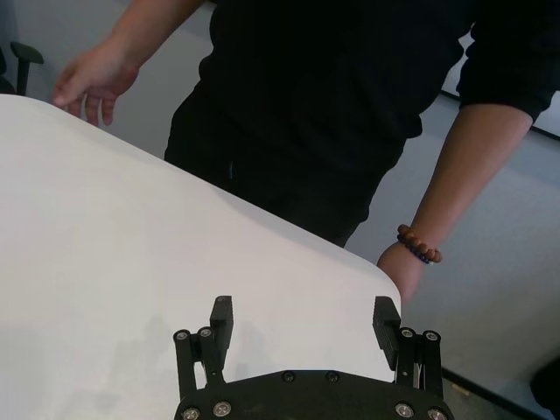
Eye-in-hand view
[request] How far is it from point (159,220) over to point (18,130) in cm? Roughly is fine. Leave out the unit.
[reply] 22
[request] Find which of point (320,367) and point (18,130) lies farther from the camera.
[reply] point (18,130)
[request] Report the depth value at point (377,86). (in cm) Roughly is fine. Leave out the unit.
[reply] 43
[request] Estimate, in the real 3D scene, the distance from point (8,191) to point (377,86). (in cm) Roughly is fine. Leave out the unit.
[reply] 41
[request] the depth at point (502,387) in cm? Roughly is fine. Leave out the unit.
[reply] 142
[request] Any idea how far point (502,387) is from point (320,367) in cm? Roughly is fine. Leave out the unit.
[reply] 157
